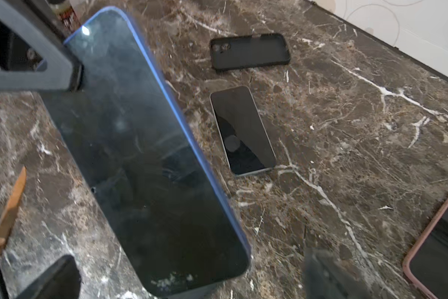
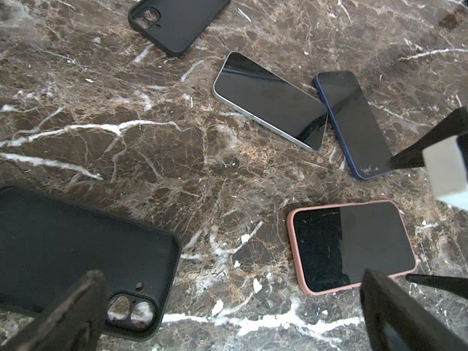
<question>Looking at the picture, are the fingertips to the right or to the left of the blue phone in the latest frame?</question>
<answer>Left</answer>
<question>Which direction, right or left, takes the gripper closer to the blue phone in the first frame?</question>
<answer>Left</answer>
